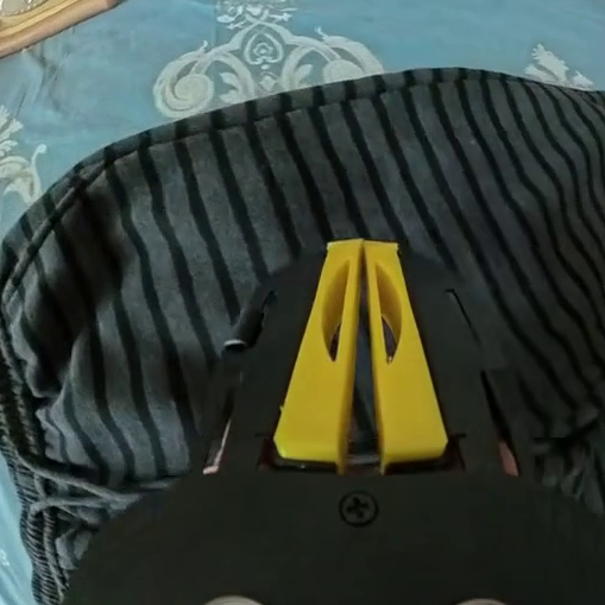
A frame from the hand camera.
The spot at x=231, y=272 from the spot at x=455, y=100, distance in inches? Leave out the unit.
11

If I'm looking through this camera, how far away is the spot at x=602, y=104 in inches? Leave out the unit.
11

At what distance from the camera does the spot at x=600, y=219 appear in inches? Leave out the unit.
11

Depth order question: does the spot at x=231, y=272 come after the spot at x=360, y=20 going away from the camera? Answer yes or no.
No.

